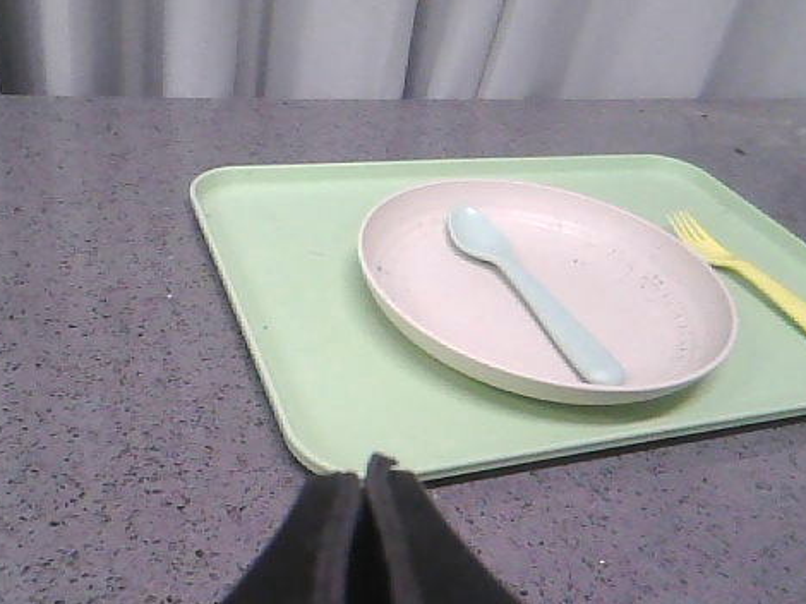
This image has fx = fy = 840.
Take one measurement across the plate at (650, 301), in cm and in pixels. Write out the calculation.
Physical span ≈ 19.1 cm
Edges: (360, 239), (731, 345)
Span in pixels = √((731 − 360)² + (345 − 239)²) = 386 px
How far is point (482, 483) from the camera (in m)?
0.350
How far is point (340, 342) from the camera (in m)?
0.409
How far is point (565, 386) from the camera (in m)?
0.361
